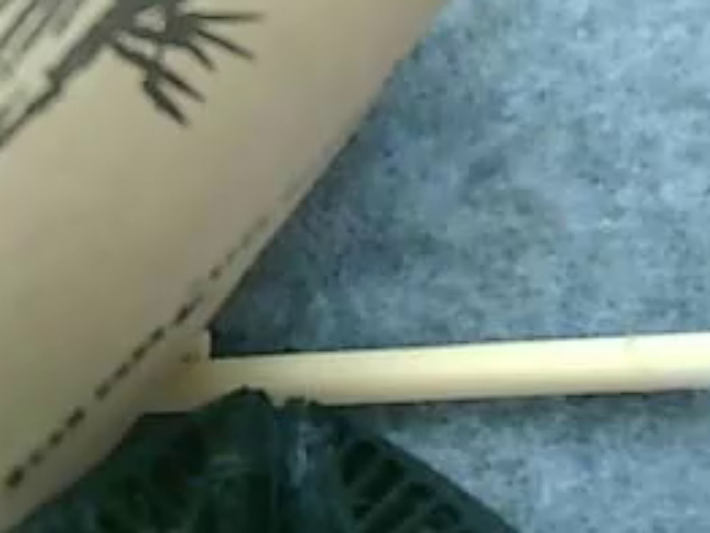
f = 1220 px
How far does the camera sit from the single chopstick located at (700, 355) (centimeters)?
12.6 cm.
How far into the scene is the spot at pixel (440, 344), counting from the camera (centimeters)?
13.4 cm.
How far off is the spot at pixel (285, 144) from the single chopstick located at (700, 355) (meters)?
0.051 m.
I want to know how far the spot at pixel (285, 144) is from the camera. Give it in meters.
0.103 m.
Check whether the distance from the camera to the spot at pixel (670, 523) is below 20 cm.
Yes.
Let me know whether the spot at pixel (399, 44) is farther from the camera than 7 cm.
Yes.
